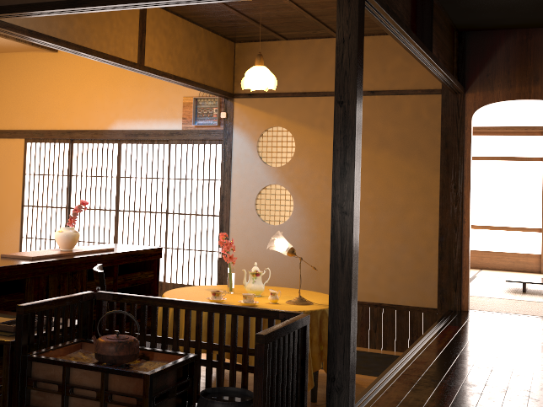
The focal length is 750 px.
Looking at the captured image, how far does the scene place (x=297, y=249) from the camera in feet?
25.0

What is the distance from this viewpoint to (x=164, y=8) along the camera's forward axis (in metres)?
6.40

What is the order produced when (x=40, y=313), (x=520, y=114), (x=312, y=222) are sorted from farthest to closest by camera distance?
(x=520, y=114), (x=312, y=222), (x=40, y=313)

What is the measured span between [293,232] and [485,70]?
2411 millimetres

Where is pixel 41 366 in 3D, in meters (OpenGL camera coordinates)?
(-1.00, -0.70, -3.25)

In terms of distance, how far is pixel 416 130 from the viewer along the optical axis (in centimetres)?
718

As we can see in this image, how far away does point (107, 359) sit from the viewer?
3230 mm

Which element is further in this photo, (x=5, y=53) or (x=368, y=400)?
(x=5, y=53)

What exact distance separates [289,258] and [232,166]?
1.14m

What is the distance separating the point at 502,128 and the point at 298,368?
27.5ft

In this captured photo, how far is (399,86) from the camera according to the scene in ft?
23.7

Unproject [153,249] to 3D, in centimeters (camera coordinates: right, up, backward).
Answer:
(-98, -38, -621)

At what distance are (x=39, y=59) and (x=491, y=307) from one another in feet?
18.9

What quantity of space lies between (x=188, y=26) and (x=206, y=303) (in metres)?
3.89

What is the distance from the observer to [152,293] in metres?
6.26

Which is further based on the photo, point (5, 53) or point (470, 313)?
point (5, 53)

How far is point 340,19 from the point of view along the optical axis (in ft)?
11.2

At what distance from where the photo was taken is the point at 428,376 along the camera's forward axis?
449 centimetres

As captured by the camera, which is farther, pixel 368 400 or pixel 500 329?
pixel 500 329

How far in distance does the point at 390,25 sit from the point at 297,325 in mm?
1893

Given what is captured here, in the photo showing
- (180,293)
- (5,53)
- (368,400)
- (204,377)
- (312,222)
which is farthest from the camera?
(5,53)

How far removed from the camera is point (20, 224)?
29.1 ft

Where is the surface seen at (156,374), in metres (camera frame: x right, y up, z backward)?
(-0.47, -0.69, -3.07)
